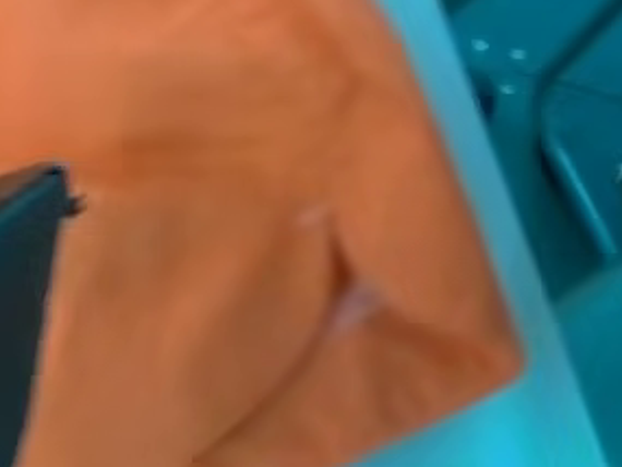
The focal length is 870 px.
the point at (225, 380) z-depth:
16.3 centimetres
Euclidean distance the point at (225, 380) to the point at (180, 326):
1.3 centimetres
the point at (476, 435) / the point at (293, 426) distance:
3.5 centimetres
the point at (293, 426) distance from viewpoint:
16.4 centimetres
depth reading for the point at (180, 326):
16.3 centimetres
the point at (273, 1) camera distance:
16.9 centimetres
camera depth of the point at (339, 448):
16.4 centimetres
the point at (367, 236) z distance from camera:
16.2 centimetres
